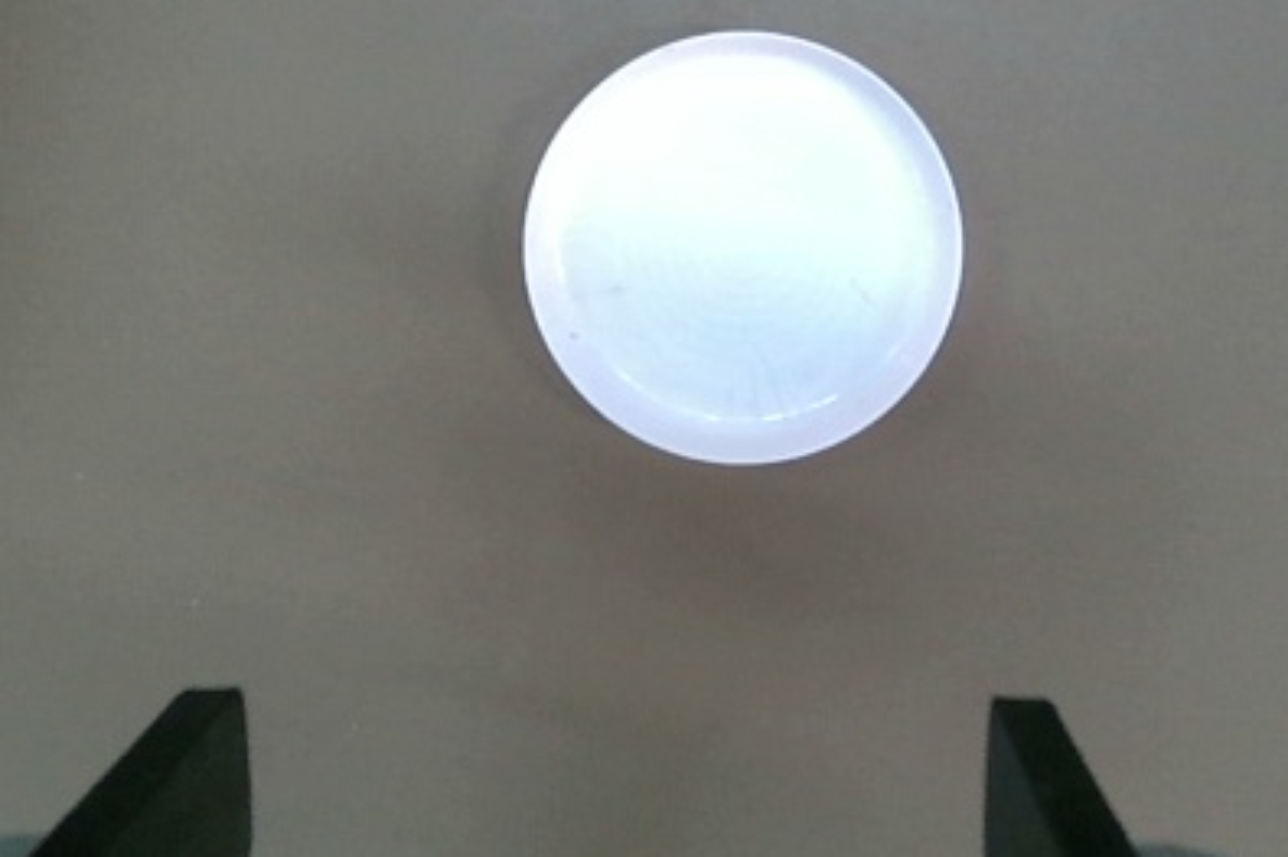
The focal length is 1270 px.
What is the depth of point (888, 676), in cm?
57.1
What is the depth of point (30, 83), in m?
0.54
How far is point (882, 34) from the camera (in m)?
0.53
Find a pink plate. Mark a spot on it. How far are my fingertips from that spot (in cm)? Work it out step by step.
Where the fingertips would meet: pixel (629, 728), depth: about 16.4 cm
Pink plate: pixel (741, 249), depth: about 54.0 cm
Ahead = object depth - fingertip depth = 54.0 - 16.4 = 37.6 cm
Right of the fingertips: about 2.3 cm
Down from the fingertips: about -6.8 cm
Straight-line distance = sqrt(ahead^2 + right^2 + down^2) = sqrt(37.6^2 + 2.3^2 + (-6.8)^2) = 38.3 cm
